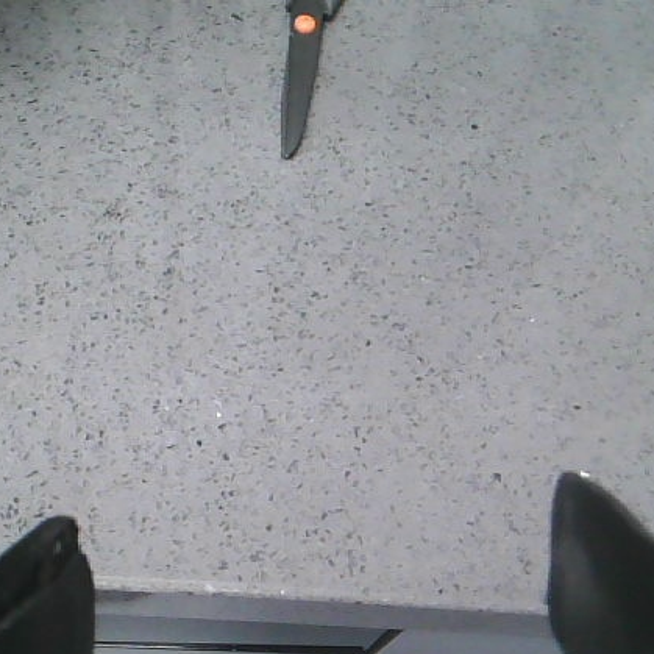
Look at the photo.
(1) What horizontal-and-vertical displacement aligns the gripper with the scissors, in centimetres? Just the number. Count left and up as positive.
Solution: +0.7, +7.7
(2) What is the projected distance from the fingertips to the scissors along the approach direction, in centimetres? Just the number.
Solution: 29.3
